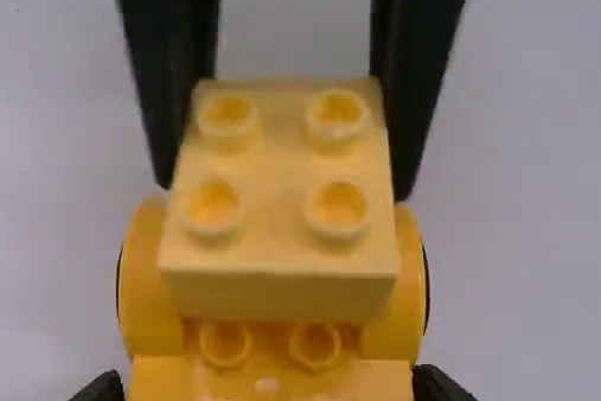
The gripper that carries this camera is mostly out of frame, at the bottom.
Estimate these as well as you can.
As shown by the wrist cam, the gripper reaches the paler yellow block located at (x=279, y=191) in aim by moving up.
